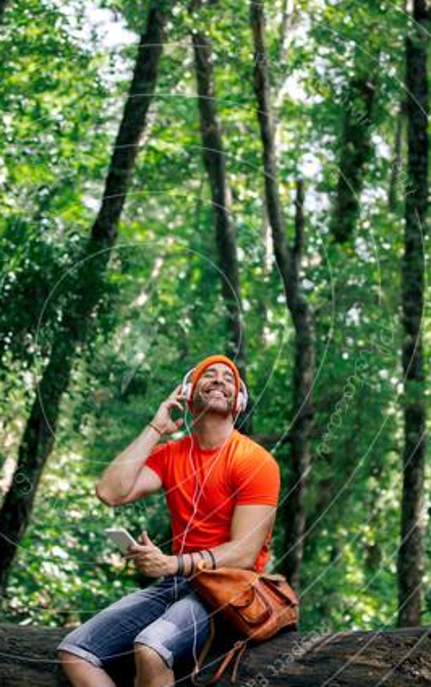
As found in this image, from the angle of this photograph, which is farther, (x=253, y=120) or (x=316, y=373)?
(x=253, y=120)

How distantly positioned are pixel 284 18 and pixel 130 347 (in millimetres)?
6329

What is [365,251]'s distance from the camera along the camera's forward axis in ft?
81.0

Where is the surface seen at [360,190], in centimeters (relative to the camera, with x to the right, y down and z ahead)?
(213, -225, 2493)

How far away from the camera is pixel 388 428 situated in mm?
24286

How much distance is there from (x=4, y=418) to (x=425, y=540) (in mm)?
6422

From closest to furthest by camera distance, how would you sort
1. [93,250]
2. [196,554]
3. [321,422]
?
1. [196,554]
2. [93,250]
3. [321,422]

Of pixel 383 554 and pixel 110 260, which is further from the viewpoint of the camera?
pixel 383 554

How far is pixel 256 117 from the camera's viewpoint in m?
26.2

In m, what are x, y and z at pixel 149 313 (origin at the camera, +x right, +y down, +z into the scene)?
(-0.92, -0.42, 23.58)

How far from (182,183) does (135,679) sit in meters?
20.2

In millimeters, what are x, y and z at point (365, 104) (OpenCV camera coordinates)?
(2180, -3481, 24719)

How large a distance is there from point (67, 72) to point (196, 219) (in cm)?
525

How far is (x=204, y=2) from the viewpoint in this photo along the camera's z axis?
23.3 m

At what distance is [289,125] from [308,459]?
22.0 feet

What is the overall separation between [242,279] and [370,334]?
4.29m

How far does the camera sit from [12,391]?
21.1 meters

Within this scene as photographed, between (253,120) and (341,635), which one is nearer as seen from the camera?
(341,635)

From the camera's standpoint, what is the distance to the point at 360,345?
2366 centimetres

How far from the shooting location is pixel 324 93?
24.8 meters

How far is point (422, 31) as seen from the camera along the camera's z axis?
19.5m

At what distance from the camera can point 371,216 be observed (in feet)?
81.6

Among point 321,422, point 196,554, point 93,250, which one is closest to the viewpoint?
point 196,554
